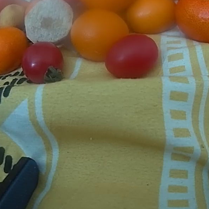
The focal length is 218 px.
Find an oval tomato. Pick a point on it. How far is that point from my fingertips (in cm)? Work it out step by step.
Where the fingertips would meet: at (127, 162), depth ≈ 12.9 cm
Oval tomato: at (132, 55), depth ≈ 11.8 cm
Ahead = object depth − fingertip depth = 11.8 − 12.9 = -1.1 cm
Right of the fingertips ≈ 0.3 cm
Down from the fingertips ≈ -6.2 cm
Total distance = √(ahead² + right² + down²) = √((-1.1)² + 0.3² + (-6.2)²) = 6.3 cm
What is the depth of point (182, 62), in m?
0.13
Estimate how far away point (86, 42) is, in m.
0.13
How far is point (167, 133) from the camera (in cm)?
9.4
